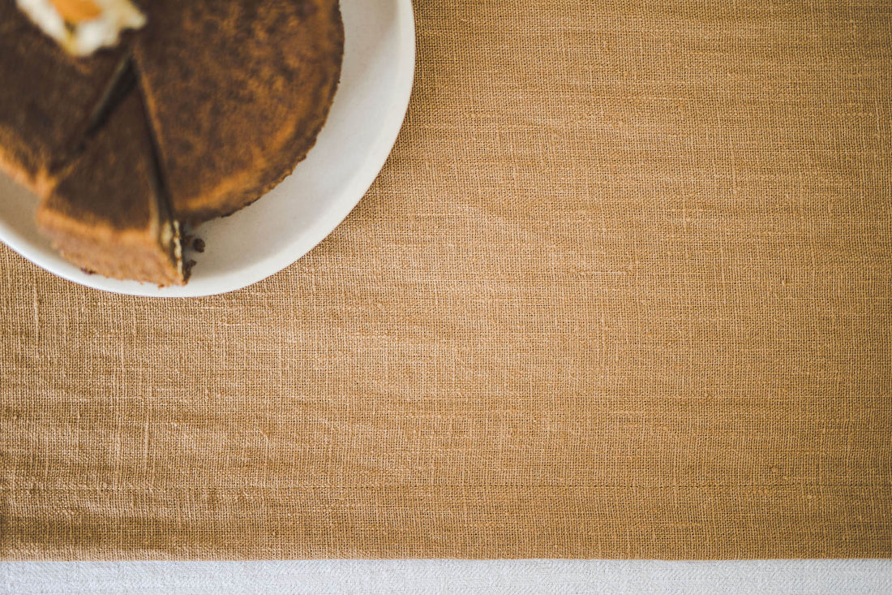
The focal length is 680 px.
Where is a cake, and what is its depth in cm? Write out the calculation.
Position in the image: (122, 217)
Edges: (123, 278), (126, 94)
Size in pixels = sqrt((126 - 123)**2 + (278 - 94)**2) = 184 px
Physical size ~ 8.5 cm
Depth = focal length * physical size / size in pixels = 680 * 8.5 / 184 = 31.4 cm
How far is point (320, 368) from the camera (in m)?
0.39
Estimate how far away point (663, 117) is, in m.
0.39
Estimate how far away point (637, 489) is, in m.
0.40
